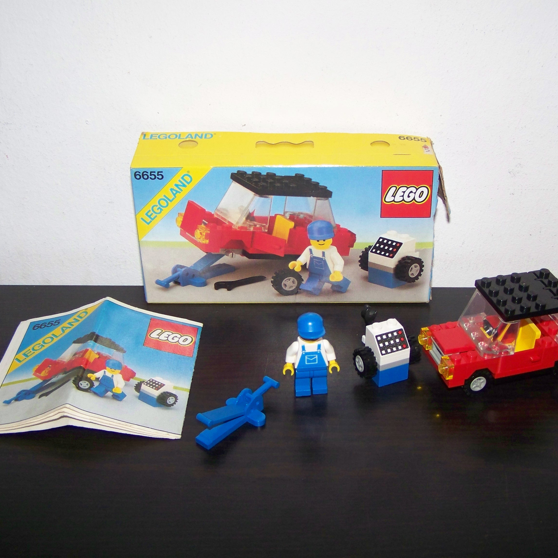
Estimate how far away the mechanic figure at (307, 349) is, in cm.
38.0
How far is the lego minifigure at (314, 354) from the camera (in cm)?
38.0
